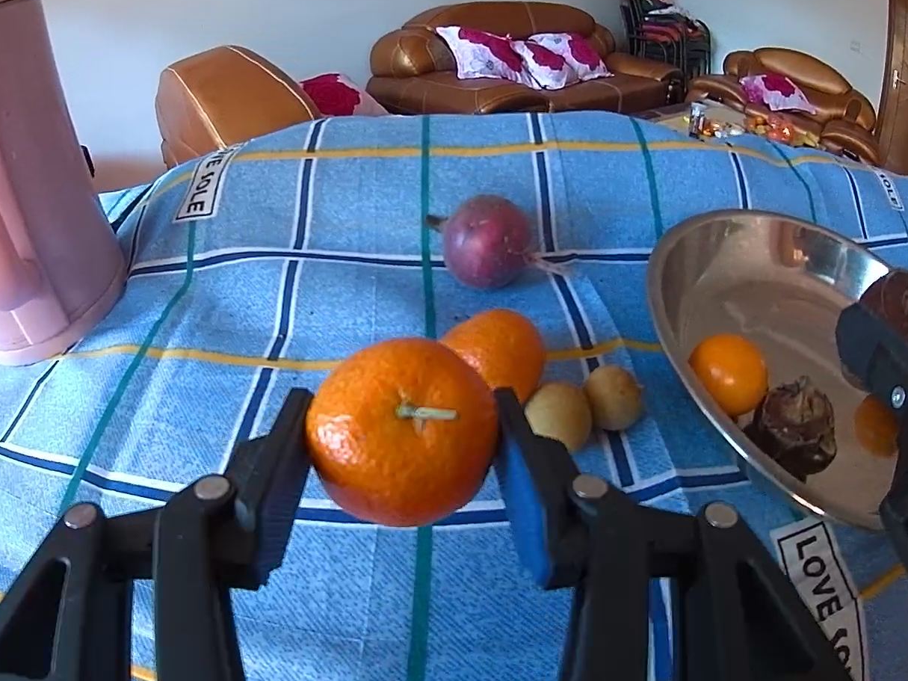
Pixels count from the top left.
<question>Which side of the frame, left or right, holds the pink kettle?</question>
<answer>left</answer>
<question>If you read the image row by row starting at the top edge, which of the pink kettle or the tangerine at 403,422 comes up first?</question>
<answer>the pink kettle</answer>
<question>If the robot visits the pink kettle first and then the tangerine at 403,422, which way does it travel between them, right or left?</question>
<answer>right</answer>
<question>Would the left arm have the shorter reach to the blue checked cloth at 171,359, if arms stood at the photo's left and right edges?</question>
<answer>yes</answer>
<question>Sweeping upward from the bottom border of the picture, would the purple fruit at 486,234 be reached after the tangerine at 403,422?</question>
<answer>yes</answer>
